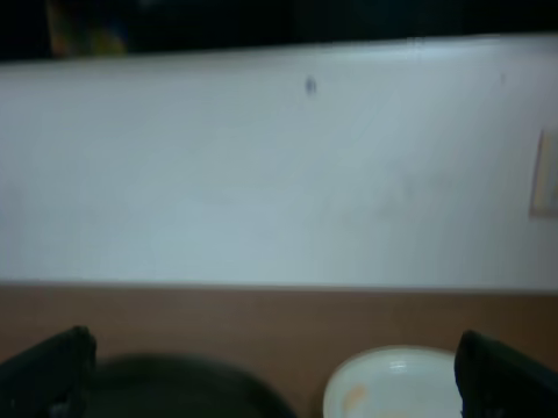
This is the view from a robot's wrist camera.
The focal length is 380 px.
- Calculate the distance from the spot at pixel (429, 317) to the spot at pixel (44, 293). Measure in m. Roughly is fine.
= 0.67
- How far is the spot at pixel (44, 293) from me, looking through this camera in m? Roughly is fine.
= 0.68
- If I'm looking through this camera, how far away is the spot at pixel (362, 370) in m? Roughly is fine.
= 0.42
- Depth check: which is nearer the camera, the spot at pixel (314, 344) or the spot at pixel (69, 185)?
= spot at pixel (314, 344)
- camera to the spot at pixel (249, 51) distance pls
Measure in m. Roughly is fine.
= 0.58
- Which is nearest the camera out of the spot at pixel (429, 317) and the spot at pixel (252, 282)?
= spot at pixel (429, 317)
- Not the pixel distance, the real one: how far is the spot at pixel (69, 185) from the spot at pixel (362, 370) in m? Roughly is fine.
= 0.56
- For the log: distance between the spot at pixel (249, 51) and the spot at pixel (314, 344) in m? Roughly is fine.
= 0.44
